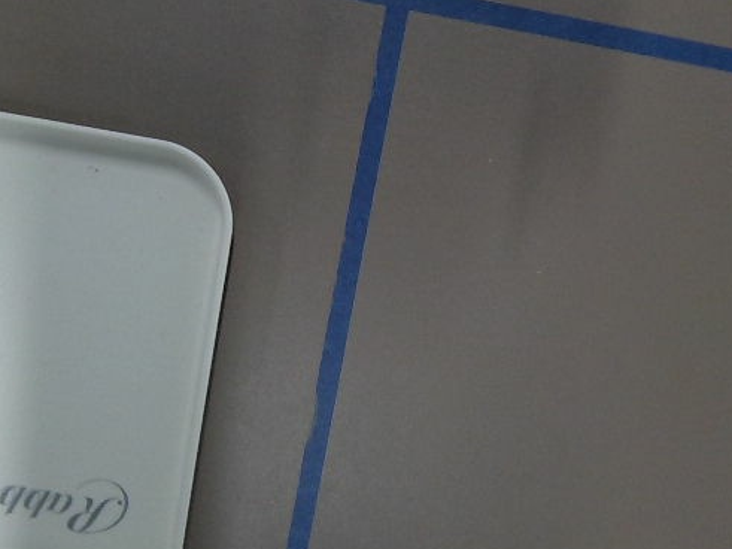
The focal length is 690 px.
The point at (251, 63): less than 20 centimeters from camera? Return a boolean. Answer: false
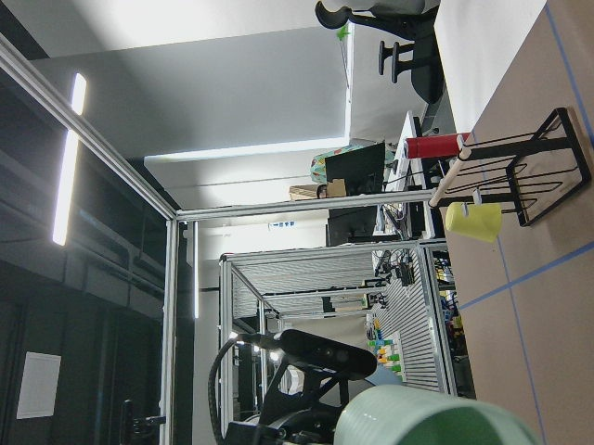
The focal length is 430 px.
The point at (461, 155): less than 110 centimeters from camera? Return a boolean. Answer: true
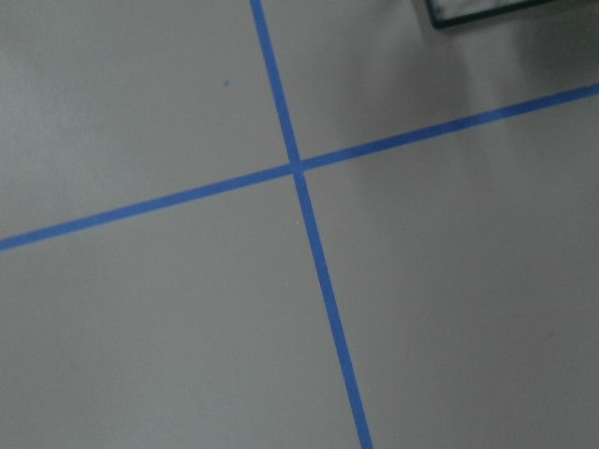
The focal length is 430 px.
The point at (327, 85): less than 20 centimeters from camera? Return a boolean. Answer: false
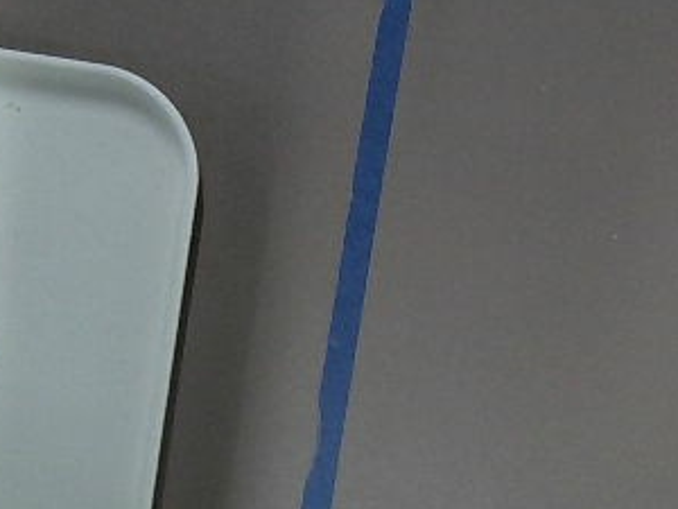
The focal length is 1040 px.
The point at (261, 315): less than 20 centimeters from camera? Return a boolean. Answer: false
